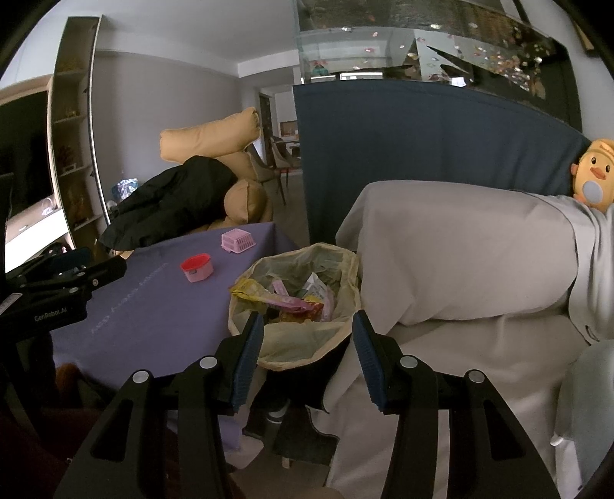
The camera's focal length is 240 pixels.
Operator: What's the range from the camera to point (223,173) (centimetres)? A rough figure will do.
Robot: Approx. 101 centimetres.
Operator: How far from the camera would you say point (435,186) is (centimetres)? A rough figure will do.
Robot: Approx. 40 centimetres.
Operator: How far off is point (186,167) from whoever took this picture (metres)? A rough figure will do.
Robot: Approx. 1.01 metres.
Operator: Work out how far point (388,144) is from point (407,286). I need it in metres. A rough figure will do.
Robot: Approx. 0.37 metres.
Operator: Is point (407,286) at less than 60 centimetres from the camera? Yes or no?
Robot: Yes.
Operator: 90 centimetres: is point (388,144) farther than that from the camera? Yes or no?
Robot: No.
